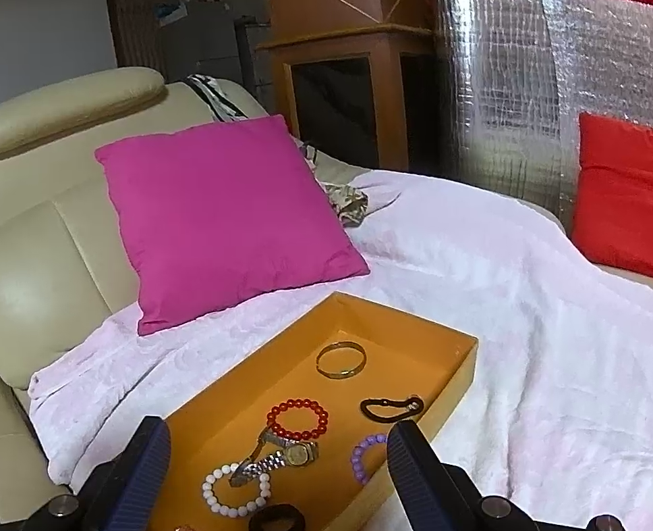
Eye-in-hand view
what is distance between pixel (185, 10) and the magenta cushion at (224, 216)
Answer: Approximately 421.0 centimeters.
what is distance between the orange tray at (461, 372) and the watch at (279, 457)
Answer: Approximately 19.4 centimeters.
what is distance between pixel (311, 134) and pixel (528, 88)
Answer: Approximately 64.7 centimeters.
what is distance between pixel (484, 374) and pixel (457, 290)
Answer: Approximately 20.7 centimeters.
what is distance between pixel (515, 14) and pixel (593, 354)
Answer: Approximately 86.7 centimeters.
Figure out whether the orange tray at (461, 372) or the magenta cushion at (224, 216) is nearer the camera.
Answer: The orange tray, I think.
